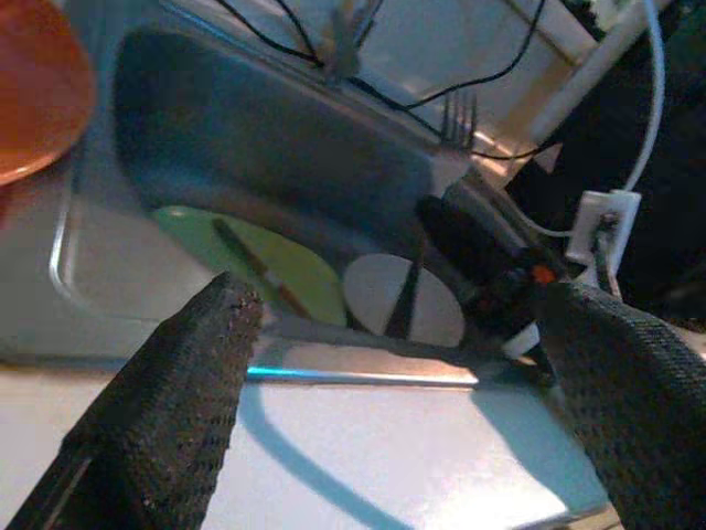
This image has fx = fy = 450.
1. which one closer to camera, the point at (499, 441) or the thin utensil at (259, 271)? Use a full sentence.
Comparing the point at (499, 441) with the thin utensil at (259, 271), the nearer to the camera is the point at (499, 441).
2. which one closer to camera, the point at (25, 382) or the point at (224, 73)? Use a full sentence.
Comparing the point at (25, 382) with the point at (224, 73), the nearer to the camera is the point at (25, 382).
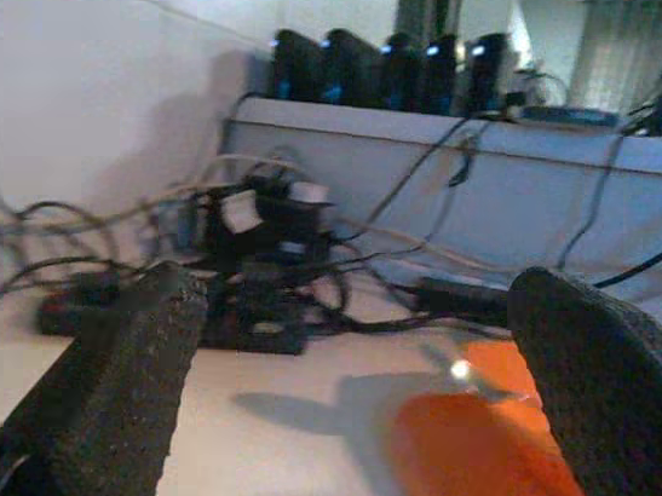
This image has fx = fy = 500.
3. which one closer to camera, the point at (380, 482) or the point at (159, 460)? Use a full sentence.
Comparing the point at (380, 482) with the point at (159, 460), the nearer to the camera is the point at (159, 460).
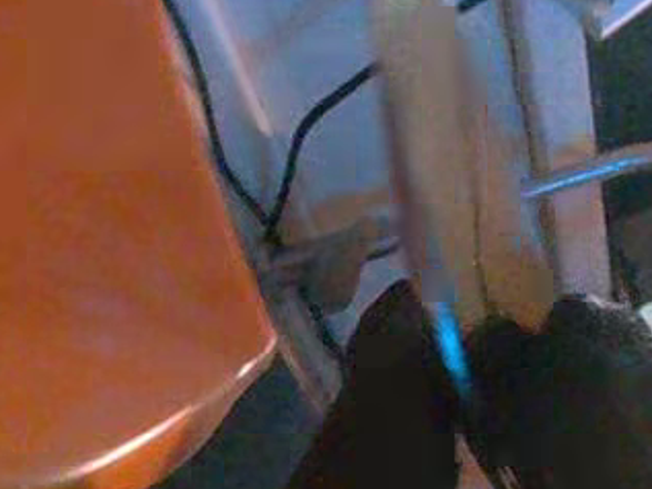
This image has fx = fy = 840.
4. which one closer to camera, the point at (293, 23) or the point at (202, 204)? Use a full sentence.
Comparing the point at (293, 23) with the point at (202, 204), the nearer to the camera is the point at (202, 204).
